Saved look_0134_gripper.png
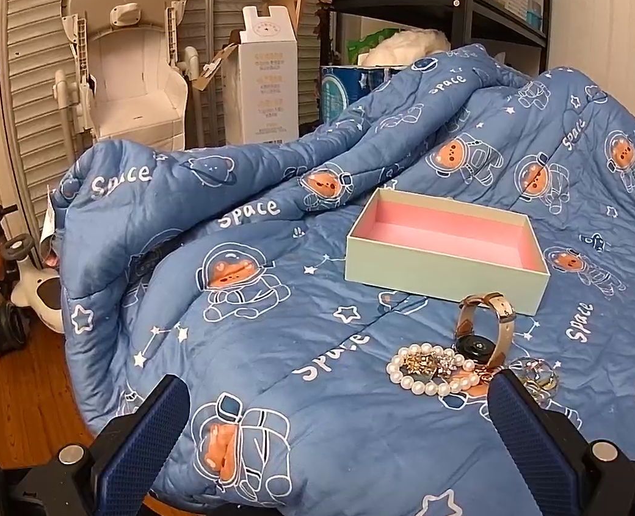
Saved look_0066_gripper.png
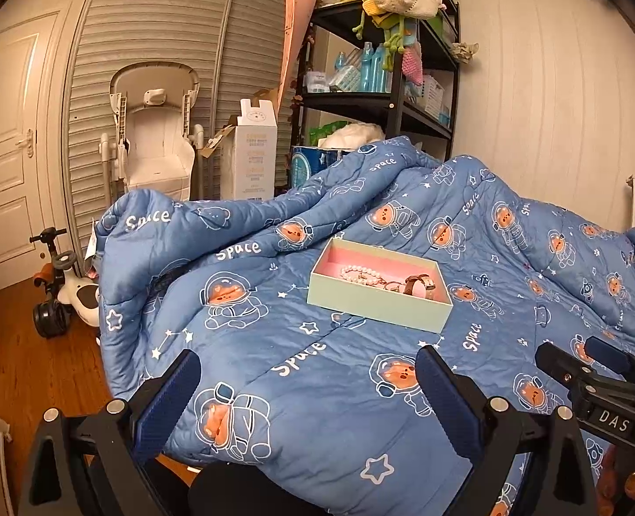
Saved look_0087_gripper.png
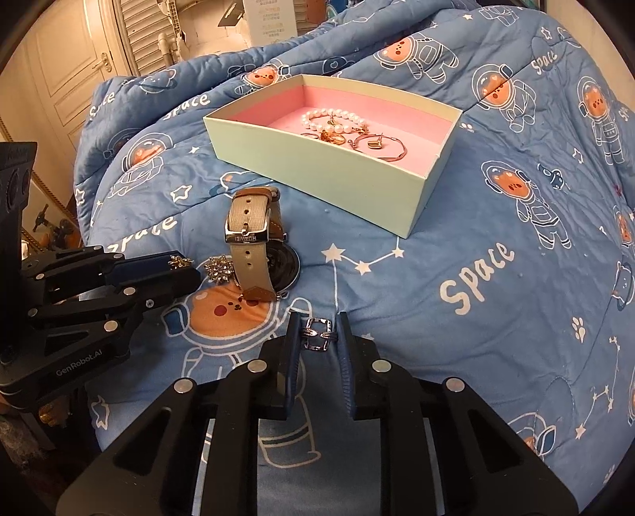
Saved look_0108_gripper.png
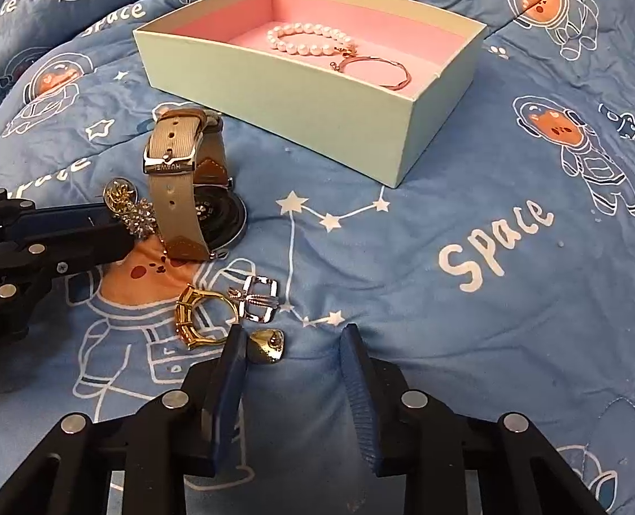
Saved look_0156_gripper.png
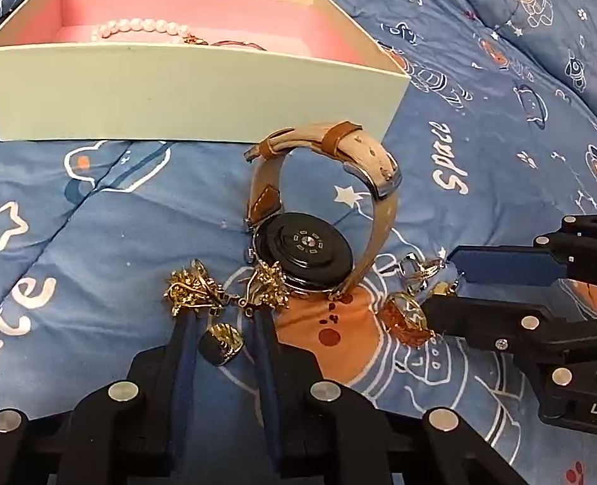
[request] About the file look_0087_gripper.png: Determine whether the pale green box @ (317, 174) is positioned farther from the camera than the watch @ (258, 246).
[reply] Yes
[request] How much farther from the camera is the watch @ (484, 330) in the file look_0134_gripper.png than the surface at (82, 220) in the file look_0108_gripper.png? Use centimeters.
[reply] 17.4 cm
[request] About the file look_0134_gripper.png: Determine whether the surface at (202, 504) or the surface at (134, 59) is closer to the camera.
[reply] The surface at (202, 504)
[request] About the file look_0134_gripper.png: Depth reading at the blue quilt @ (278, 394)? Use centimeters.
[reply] Roughly 24.2 cm
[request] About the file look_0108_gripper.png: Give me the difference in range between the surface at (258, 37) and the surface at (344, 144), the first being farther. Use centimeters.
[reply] Roughly 10.0 cm
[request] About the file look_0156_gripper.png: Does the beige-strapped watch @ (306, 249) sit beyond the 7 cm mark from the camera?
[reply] Yes
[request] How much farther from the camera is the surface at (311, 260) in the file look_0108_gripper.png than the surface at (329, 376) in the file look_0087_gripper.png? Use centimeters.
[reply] 3.2 cm
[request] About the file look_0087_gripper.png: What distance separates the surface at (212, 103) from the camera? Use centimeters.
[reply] Roughly 26.4 cm
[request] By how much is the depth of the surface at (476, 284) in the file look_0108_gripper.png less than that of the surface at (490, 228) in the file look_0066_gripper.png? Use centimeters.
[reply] 43.3 cm
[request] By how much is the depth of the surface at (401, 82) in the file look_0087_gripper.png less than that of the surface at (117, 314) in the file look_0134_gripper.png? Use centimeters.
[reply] 9.5 cm
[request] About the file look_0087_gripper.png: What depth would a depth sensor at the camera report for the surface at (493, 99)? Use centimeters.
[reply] Roughly 20.8 cm
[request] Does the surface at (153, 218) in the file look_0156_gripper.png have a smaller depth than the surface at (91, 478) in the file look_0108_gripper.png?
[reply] No
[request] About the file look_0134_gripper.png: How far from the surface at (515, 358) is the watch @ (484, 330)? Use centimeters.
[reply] Roughly 4.3 cm
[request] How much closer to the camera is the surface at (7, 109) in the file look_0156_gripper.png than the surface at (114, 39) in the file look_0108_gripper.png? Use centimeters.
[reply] 11.4 cm
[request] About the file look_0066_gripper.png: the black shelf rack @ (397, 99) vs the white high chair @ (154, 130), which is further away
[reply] The white high chair
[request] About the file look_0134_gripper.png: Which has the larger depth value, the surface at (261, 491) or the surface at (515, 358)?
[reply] The surface at (515, 358)
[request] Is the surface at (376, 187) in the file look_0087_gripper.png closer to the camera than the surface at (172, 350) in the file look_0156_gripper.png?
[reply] No
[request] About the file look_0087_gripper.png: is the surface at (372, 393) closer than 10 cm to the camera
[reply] Yes
